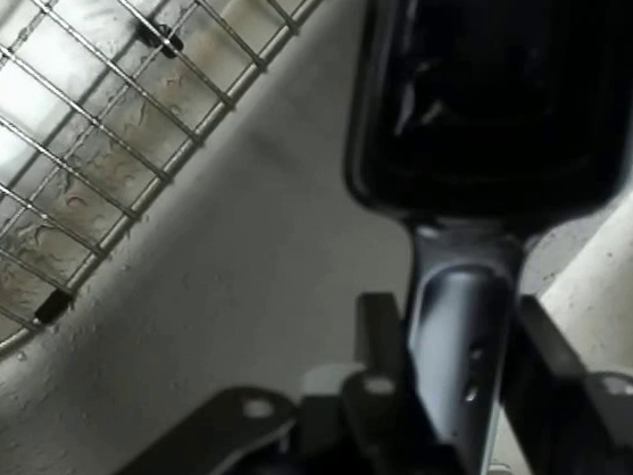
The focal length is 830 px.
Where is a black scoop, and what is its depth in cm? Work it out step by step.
Position in the image: (510, 50)
Edge pixels: (350, 129), (622, 180)
Apparent size = sqrt((622 - 350)**2 + (180 - 129)**2) = 277 px
Real size ~ 4.6 cm
Distance = focal length * real size / apparent size = 830 * 4.6 / 277 = 13.8 cm
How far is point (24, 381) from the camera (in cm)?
44.7
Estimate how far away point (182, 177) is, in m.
0.47
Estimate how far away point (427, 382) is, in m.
0.16
